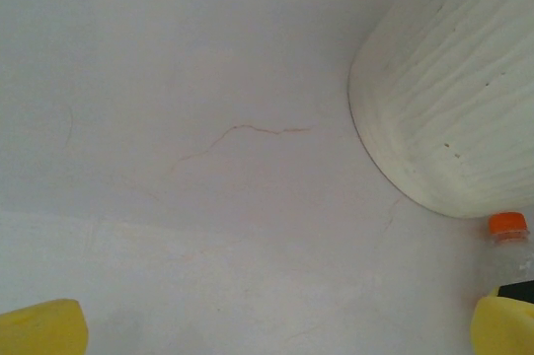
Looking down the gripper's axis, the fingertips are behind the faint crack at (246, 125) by twenty-four centimetres.
